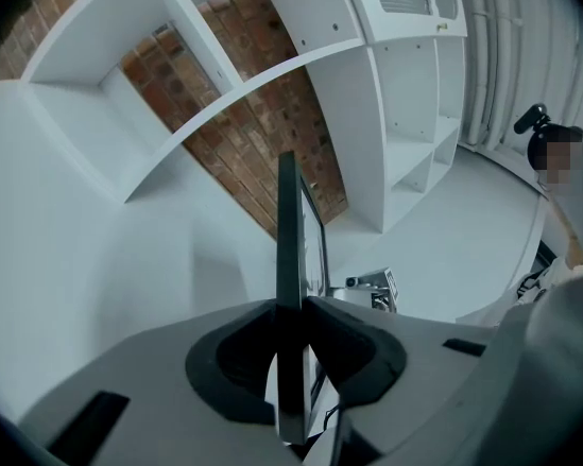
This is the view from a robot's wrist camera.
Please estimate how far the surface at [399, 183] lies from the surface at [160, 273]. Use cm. Just about 100.3 cm.
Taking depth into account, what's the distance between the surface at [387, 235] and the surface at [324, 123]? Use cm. 57.6 cm or so.
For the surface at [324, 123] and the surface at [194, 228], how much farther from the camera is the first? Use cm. Around 19.2 cm deeper.
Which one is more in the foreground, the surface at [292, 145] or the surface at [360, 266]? The surface at [292, 145] is nearer.
